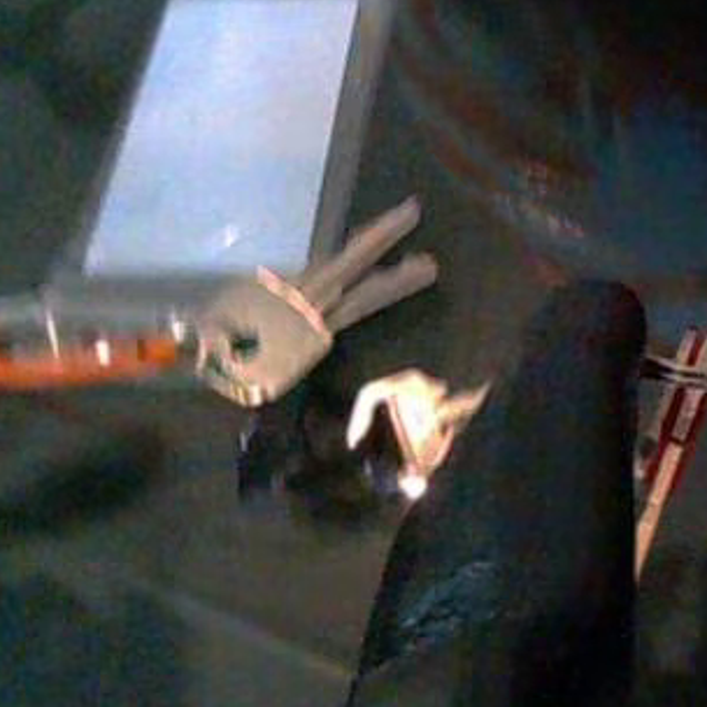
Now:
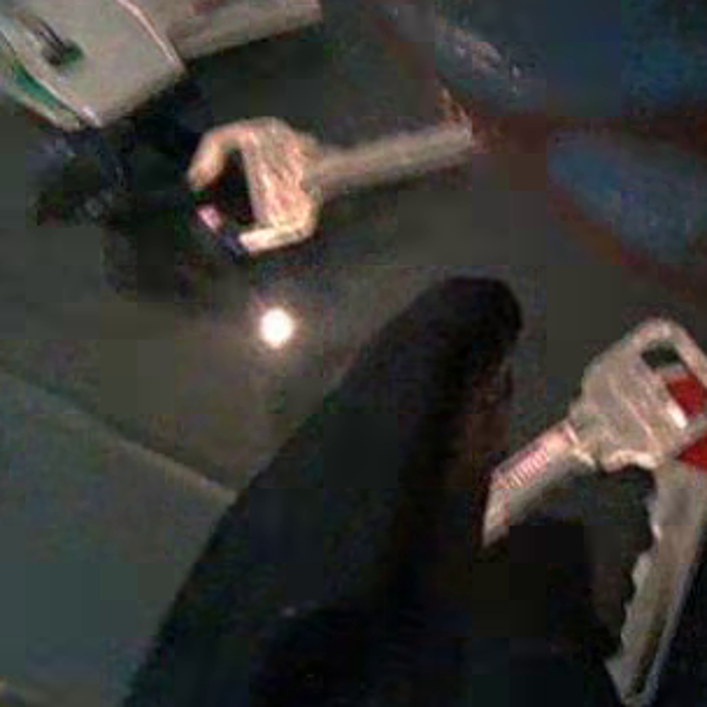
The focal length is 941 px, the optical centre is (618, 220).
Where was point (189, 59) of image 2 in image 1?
[338, 331]
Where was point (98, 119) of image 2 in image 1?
[274, 394]
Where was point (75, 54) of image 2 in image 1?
[254, 344]
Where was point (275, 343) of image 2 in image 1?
hidden
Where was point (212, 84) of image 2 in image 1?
[358, 347]
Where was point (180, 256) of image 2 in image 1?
[348, 499]
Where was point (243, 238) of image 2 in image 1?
[395, 477]
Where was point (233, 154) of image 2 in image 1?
[381, 406]
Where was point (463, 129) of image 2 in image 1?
hidden
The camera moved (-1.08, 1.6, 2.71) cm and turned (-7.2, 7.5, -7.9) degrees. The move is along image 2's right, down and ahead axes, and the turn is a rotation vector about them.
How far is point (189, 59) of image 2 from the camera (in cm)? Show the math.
Match in image 1: (338, 331)
Lens distortion: small
Without the rotation = (338, 331) rotated by (7.2, -7.5, 7.9) degrees = (194, 165)
Disparity in y = 165 − 59 = 106 px
Pixels from centre = 165 − 220 = -55 px
Depth = (focal length × move down − pixels from centre × move ahead) / disparity = (941 × 1.6 − (-55) × 2.71) / 106 = (1505.6 − (-149.05)) / 106 = 1654.65 / 106 = 15.6 cm
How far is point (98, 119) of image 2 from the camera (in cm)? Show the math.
Match in image 1: (274, 394)
Lens distortion: small
Without the rotation = (274, 394) rotated by (7.2, -7.5, 7.9) degrees = (118, 221)
Disparity in y = 221 − 119 = 102 px
Pixels from centre = 221 − 220 = 1 px
Depth = (focal length × move down − pixels from centre × move ahead) / disparity = (941 × 1.6 − 1 × 2.71) / 102 = (1505.6 − 2.71) / 102 = 1502.89 / 102 = 14.7 cm
